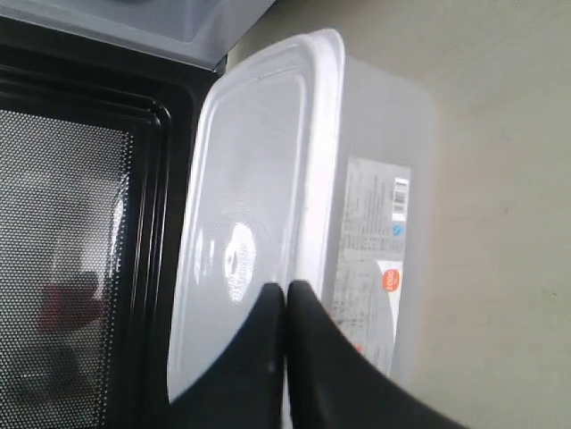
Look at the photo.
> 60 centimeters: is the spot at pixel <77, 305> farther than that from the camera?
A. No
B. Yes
A.
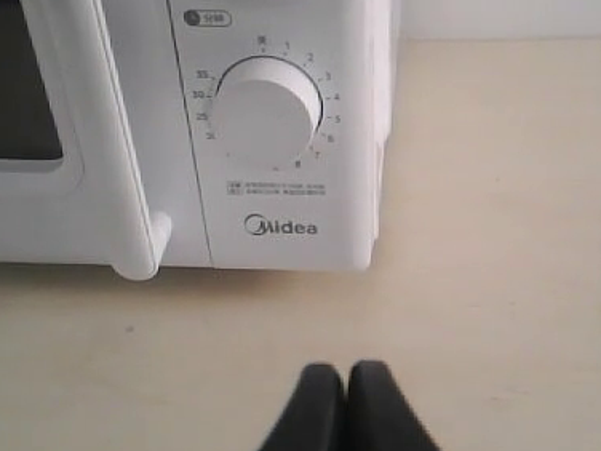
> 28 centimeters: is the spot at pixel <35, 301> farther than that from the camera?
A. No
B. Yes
B.
